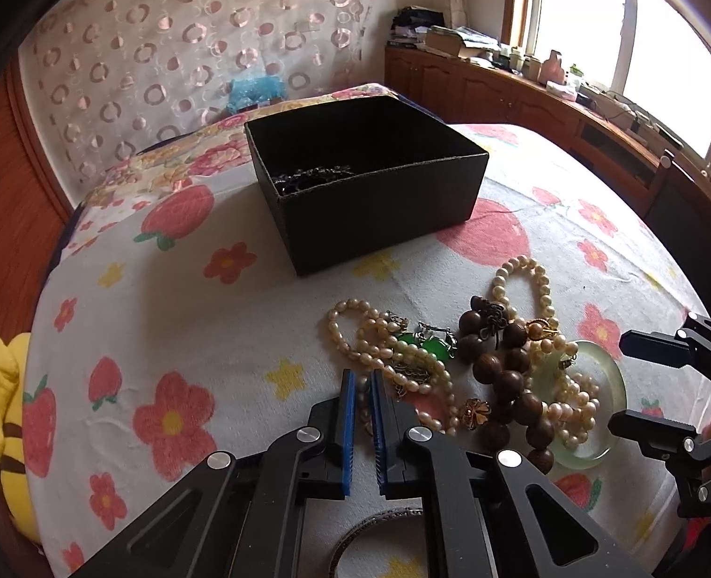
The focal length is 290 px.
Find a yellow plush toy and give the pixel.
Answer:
(5,410)

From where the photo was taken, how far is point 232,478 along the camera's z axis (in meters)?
0.06

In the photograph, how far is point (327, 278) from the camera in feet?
0.54

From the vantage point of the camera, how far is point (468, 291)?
0.16 metres

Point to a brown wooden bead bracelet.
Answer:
(507, 377)

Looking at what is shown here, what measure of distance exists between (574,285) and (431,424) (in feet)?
0.47

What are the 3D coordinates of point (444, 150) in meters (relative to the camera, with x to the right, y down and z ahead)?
(0.062, -0.100, 0.182)

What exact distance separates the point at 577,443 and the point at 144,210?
37.8cm

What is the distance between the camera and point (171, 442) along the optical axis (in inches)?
4.18

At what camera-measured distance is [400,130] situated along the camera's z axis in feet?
0.71

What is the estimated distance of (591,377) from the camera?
0.393 ft

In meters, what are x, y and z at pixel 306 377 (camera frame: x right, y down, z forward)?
(-0.023, 0.041, 0.129)

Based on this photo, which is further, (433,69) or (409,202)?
(433,69)

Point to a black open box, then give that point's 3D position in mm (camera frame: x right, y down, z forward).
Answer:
(385, 213), at (16, -41, 152)

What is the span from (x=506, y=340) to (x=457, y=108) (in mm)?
1733

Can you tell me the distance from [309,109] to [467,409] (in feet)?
0.76

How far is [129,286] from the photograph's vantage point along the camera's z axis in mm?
165

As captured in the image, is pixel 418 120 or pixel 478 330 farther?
pixel 418 120

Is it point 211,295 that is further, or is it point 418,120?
point 418,120

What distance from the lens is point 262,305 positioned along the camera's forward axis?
15.4 cm
